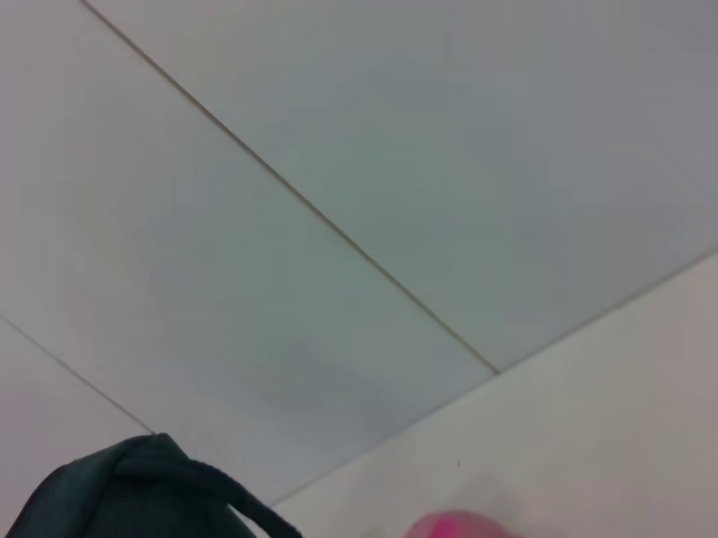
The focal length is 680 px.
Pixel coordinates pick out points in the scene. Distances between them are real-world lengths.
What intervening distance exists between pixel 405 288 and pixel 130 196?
213 millimetres

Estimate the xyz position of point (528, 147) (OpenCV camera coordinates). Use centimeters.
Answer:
(9.3, -7.1, 38.9)

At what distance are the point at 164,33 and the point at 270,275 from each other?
7.09 inches

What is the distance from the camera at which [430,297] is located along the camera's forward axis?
1.559 ft

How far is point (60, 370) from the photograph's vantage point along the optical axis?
664 mm

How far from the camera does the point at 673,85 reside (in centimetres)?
35.0

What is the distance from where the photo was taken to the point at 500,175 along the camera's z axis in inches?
15.92

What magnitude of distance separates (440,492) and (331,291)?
0.519 ft

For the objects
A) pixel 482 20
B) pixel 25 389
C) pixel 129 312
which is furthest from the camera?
pixel 25 389

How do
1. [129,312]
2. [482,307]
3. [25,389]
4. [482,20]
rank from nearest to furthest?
[482,20] → [482,307] → [129,312] → [25,389]

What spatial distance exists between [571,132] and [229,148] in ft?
0.713

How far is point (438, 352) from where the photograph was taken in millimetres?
507

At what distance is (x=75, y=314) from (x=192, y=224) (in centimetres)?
18.0

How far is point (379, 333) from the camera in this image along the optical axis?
51.0cm

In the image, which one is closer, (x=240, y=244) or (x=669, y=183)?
(x=669, y=183)

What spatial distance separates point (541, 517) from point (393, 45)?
0.260m

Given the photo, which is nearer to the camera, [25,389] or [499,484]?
[499,484]

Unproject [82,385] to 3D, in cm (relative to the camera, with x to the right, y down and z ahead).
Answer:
(-27.6, 11.1, 66.6)

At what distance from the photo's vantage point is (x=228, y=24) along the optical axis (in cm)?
40.2

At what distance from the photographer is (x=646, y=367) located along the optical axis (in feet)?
1.196

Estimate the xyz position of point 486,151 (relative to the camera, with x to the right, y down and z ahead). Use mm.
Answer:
(70, -70, 398)

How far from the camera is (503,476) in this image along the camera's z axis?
1.295 feet

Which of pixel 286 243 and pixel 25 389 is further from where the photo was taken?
pixel 25 389
